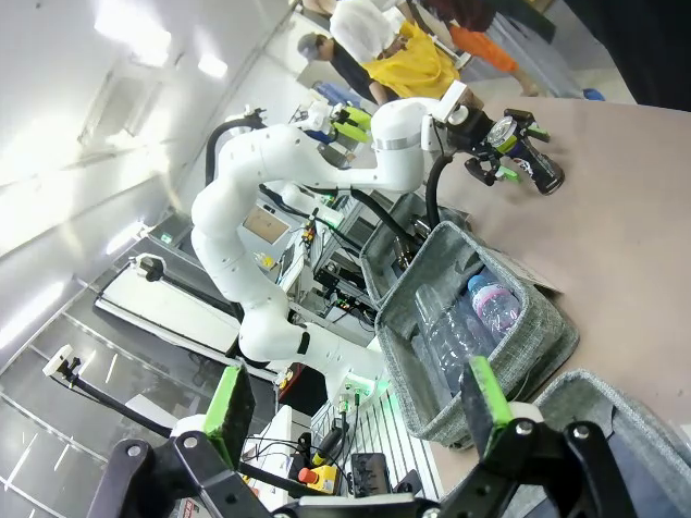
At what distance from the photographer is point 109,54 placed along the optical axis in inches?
81.76

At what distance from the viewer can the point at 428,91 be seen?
2.361 meters

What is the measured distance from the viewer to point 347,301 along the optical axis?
8.720 feet

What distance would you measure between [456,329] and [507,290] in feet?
0.362

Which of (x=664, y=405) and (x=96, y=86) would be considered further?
(x=96, y=86)

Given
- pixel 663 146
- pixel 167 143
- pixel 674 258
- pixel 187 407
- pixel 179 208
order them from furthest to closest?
pixel 179 208 > pixel 167 143 > pixel 187 407 > pixel 663 146 > pixel 674 258

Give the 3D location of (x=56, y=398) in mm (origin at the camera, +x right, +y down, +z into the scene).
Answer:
(-2136, 1019, 2232)

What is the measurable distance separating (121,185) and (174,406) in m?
2.058

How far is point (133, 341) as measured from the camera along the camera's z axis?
10.828 feet

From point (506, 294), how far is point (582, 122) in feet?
1.129

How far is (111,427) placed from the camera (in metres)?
2.409

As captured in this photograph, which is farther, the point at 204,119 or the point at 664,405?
the point at 204,119

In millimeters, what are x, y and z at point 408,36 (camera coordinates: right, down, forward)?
(411, -1457, 2286)

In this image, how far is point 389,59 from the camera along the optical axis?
2.263 m

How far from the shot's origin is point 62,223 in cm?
247.8

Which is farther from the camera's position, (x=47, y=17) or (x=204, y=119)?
(x=204, y=119)

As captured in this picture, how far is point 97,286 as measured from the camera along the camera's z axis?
337.6 centimetres

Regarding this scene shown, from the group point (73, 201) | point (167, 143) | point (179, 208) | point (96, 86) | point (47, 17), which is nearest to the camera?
point (47, 17)

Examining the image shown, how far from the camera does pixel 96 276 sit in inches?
132.84

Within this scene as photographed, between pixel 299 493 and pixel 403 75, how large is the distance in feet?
7.666

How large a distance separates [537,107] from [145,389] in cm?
345.9

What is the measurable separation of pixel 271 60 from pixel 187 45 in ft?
7.841

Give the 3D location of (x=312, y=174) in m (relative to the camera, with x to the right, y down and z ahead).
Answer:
(-0.060, -0.155, 0.715)
